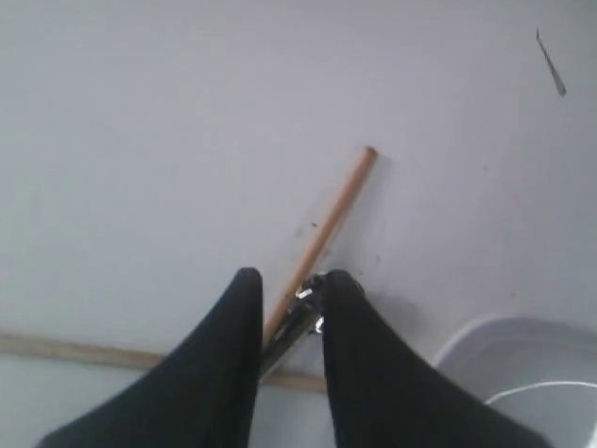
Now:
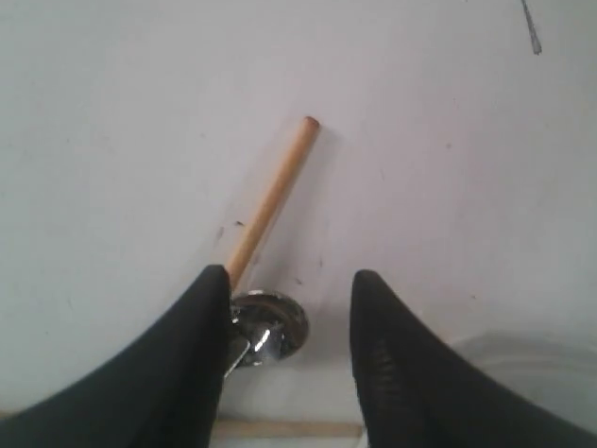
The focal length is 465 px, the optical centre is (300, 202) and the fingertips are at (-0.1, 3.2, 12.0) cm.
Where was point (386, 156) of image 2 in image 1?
[433, 176]
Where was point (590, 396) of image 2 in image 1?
out of view
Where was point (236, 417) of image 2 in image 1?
[308, 374]
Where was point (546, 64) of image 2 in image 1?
[570, 105]
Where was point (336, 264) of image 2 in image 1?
[391, 260]
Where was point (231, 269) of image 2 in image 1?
[306, 258]
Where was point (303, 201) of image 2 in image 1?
[364, 211]
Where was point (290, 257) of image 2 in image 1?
[354, 253]
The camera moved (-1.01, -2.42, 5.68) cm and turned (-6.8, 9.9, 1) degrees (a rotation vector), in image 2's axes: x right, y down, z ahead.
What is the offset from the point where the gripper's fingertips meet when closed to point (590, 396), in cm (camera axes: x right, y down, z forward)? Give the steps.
Match in image 1: out of view, so can't triangulate
Estimated depth ≈ 21.8 cm
Right of the camera = (x - centre x) · depth / focal length = (590 - 300) · 21.8 / 465 = 13.6 cm
Down from the camera = (y - centre y) · depth / focal length = (396 - 202) · 21.8 / 465 = 9.1 cm
Offset = (right, down, depth) - fingertips = (13.6, 9.1, 21.8) - (-0.1, 3.2, 12.0) = (13.7, 5.9, 9.8) cm
Would closing now pinch that exact spot? no
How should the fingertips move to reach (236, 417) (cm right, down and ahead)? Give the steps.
Match in image 1: (308, 374)
Lens distortion: small
With the camera's turn undone = (308, 374) rotated by (6.8, -9.9, -1) degrees = (231, 316)
Shift in y = 316 - 417 = -101 px
Pixels from centre = 316 - 202 = 114 px
Depth = (focal length · move down - pixels from centre · move ahead) / shift = (465 · (-2.42) - 114 · 5.68) / (-101) = (-1125.3 - 647.52) / (-101) = -1772.82 / (-101) = 17.6 cm
Right of the camera = (x - centre x) · depth / focal length = (236 - 300) · 17.6 / 465 = -2.4 cm
Down from the camera = (y - centre y) · depth / focal length = (417 - 202) · 17.6 / 465 = 8.1 cm
Offset = (right, down, depth) - fingertips = (-2.4, 8.1, 17.6) - (-0.1, 3.2, 12.0) = (-2.3, 4.9, 5.6) cm
Would closing now pinch that exact spot? no
